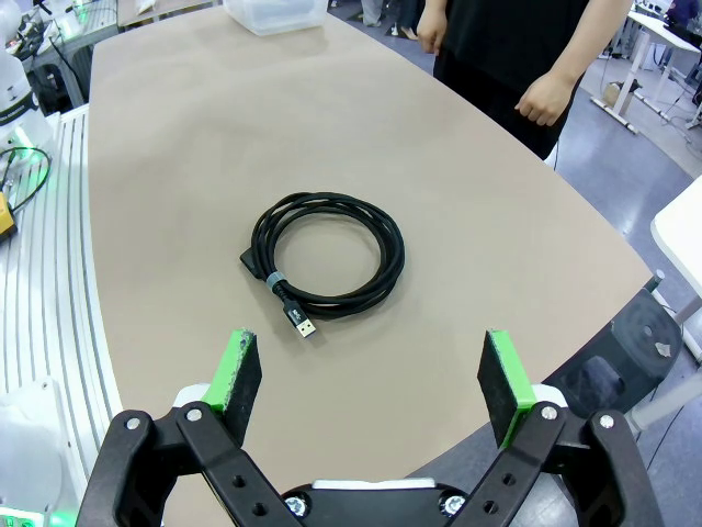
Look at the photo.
Question: What depth does the camera see the point at (x=189, y=102) at in centimetres?
Answer: Roughly 57.2 centimetres from the viewpoint.

Question: which one closer to camera, the point at (x=614, y=403) or the point at (x=310, y=198)?
Answer: The closer one is the point at (x=310, y=198).

Question: Which of the point at (x=344, y=307) or the point at (x=399, y=17) is the shorter distance from the camera?
Answer: That's the point at (x=344, y=307).

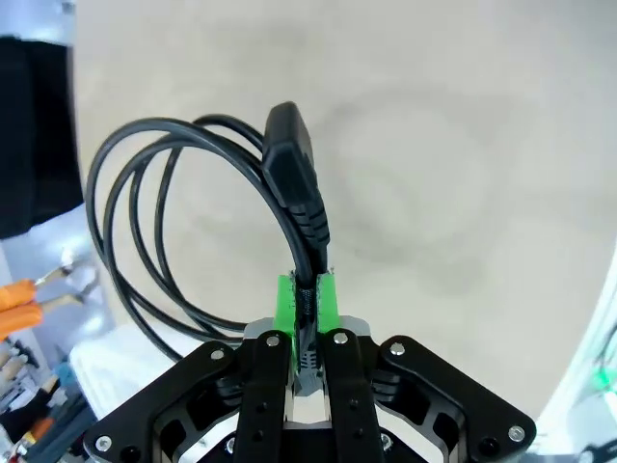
Question: What depth does the camera see the point at (x=97, y=189) at in centimetres?
Answer: Roughly 37.4 centimetres from the viewpoint.

Question: which one closer to camera, the point at (x=435, y=99) or the point at (x=394, y=194)?
Answer: The closer one is the point at (x=435, y=99).

Question: Which of the point at (x=113, y=364) or the point at (x=461, y=34) is the shorter distance from the camera?
Answer: That's the point at (x=461, y=34).

